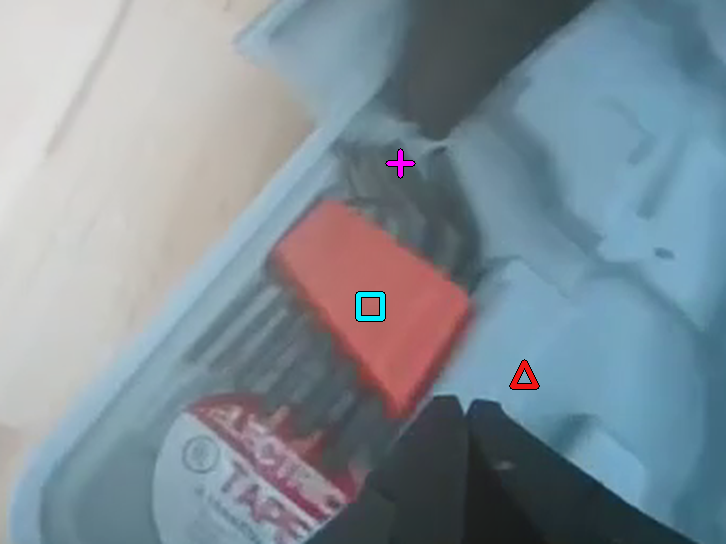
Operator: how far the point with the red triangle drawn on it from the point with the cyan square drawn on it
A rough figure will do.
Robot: 0.04 metres
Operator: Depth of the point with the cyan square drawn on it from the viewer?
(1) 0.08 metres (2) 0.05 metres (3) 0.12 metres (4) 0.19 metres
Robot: (3)
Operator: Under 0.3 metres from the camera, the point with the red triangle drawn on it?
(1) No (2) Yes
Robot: (2)
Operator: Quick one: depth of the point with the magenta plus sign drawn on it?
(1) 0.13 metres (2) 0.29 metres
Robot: (1)
